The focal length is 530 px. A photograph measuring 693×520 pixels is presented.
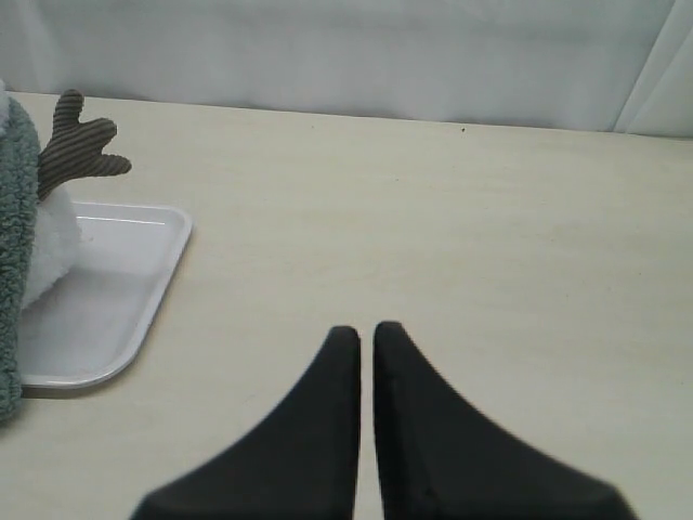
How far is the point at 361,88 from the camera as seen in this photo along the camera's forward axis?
2.221 feet

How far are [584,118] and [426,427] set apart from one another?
0.718 m

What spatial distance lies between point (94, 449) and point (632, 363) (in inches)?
13.59

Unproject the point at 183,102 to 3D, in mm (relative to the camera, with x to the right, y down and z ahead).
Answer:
(-209, -175, 692)

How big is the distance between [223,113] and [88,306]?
358 mm

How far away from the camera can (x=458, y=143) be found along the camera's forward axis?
64.9 centimetres

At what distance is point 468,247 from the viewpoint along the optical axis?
1.545 feet

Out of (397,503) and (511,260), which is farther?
(511,260)

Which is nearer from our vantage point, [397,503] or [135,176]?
[397,503]

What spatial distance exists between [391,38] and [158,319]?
1.433ft

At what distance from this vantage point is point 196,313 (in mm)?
378

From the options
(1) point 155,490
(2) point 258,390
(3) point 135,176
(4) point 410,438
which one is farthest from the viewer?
(3) point 135,176

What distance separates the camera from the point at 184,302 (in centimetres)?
38.6

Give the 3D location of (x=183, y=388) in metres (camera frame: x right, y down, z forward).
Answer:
(-0.098, 0.091, 0.326)

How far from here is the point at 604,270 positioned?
460 mm

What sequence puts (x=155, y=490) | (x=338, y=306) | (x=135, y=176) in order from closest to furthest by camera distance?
(x=155, y=490) → (x=338, y=306) → (x=135, y=176)

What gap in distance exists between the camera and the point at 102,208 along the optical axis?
47.1 cm

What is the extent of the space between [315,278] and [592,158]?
41.1 cm

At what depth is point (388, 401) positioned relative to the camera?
89 mm

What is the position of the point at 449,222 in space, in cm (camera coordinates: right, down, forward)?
(9.8, -1.5, 50.1)

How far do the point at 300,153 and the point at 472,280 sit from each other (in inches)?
10.16

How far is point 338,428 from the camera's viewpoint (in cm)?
7.4

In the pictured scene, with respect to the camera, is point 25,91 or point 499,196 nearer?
point 499,196
